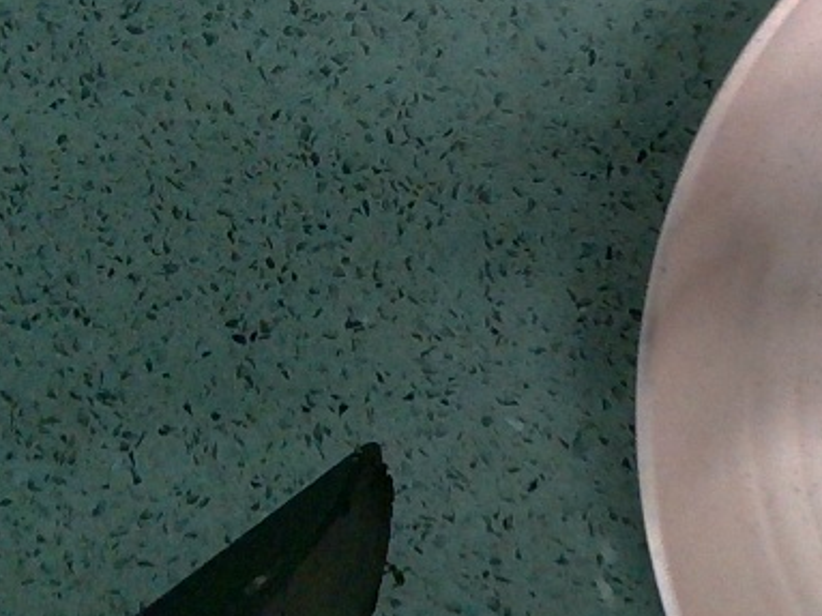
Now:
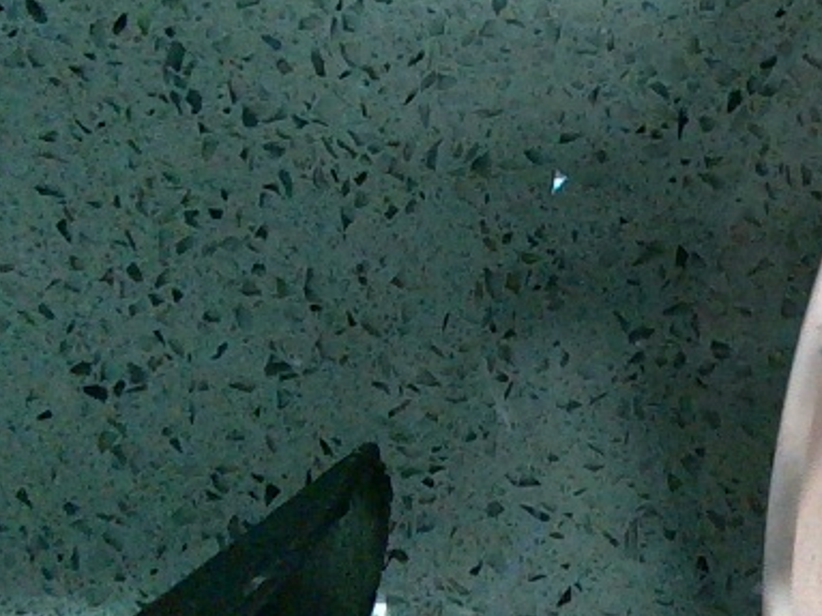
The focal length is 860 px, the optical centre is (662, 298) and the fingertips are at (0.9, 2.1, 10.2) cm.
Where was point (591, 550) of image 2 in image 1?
[550, 451]
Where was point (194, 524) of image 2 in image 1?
[292, 428]
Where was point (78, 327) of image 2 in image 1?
[232, 297]
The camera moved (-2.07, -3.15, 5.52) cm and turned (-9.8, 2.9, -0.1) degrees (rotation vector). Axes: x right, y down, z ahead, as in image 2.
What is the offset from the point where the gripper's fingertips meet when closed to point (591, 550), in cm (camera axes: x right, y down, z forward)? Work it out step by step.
Same point in image 1: (550, 451)
Lens distortion: small
Without the rotation = (550, 451) rotated by (9.8, -2.9, 0.1) degrees = (507, 303)
Disparity in y = 303 − 550 = -247 px
Pixels from centre = 303 − 298 = 5 px
Depth = (focal length × move down − pixels from centre × move ahead) / disparity = (860 × (-3.15) − 5 × 5.52) / (-247) = (-2709 − 27.6) / (-247) = -2736.6 / (-247) = 11.1 cm
Right of the camera = (x − centre x) × depth / focal length = (591 − 662) × 11.1 / 860 = -0.9 cm
Down from the camera = (y − centre y) × depth / focal length = (550 − 298) × 11.1 / 860 = 3.3 cm
From the fingertips = (right, down, depth) − fingertips = (-0.9, 3.3, 11.1) − (0.9, 2.1, 10.2) = (-1.8, 1.2, 0.9) cm
Would closing now pinch that exact spot? maybe
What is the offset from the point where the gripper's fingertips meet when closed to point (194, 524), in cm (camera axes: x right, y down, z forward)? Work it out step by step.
Same point in image 1: (292, 428)
Lens distortion: small
Without the rotation = (292, 428) rotated by (9.8, -2.9, 0.1) degrees = (244, 280)
Disparity in y = 280 − 524 = -244 px
Pixels from centre = 280 − 298 = -18 px
Depth = (focal length × move down − pixels from centre × move ahead) / disparity = (860 × (-3.15) − (-18) × 5.52) / (-244) = (-2709 − (-99.36)) / (-244) = -2609.64 / (-244) = 10.7 cm
Right of the camera = (x − centre x) × depth / focal length = (194 − 662) × 10.7 / 860 = -5.8 cm
Down from the camera = (y − centre y) × depth / focal length = (524 − 298) × 10.7 / 860 = 2.8 cm
From the fingertips = (right, down, depth) − fingertips = (-5.8, 2.8, 10.7) − (0.9, 2.1, 10.2) = (-6.7, 0.7, 0.5) cm
Would closing now pinch that exact spot? no
